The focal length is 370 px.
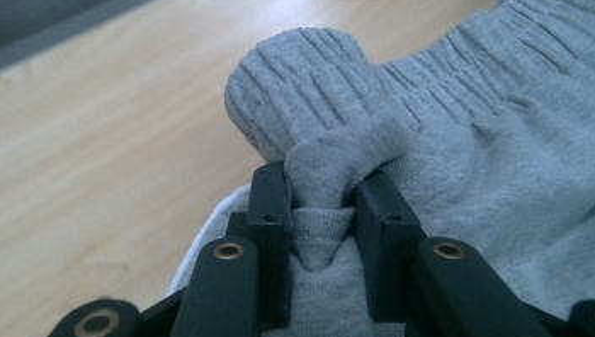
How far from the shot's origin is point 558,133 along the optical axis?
0.170 metres

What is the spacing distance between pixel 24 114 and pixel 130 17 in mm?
103

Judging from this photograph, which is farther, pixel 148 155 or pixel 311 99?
pixel 148 155

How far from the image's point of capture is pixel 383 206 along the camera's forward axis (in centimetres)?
8.6

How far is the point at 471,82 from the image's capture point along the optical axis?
19.7 cm

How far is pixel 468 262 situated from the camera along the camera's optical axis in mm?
70

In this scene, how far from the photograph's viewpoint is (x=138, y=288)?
0.160m

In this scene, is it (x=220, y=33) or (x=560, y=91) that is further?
(x=220, y=33)

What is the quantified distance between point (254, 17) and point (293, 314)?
0.227 meters

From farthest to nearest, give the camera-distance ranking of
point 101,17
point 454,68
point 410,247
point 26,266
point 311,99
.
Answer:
point 101,17 → point 454,68 → point 26,266 → point 311,99 → point 410,247

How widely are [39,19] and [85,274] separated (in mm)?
1514

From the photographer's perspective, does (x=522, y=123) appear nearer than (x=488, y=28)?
Yes

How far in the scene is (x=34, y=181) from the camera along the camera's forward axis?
0.194 meters

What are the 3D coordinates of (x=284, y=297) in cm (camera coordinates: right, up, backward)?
(-0.3, -2.8, -8.1)

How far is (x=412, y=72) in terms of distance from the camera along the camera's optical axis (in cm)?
20.7

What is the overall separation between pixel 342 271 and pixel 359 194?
0.020 m

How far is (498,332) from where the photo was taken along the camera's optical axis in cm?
5.3

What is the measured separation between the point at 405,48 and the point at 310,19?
0.068 m

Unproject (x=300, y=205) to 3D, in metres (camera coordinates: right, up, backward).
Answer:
(0.001, -0.010, -0.105)

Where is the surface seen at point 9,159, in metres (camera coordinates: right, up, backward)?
(-0.167, 0.005, -0.203)

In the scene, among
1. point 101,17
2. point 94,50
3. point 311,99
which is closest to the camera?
point 311,99

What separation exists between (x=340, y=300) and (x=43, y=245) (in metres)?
0.160

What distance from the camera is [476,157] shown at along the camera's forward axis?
16.7 centimetres
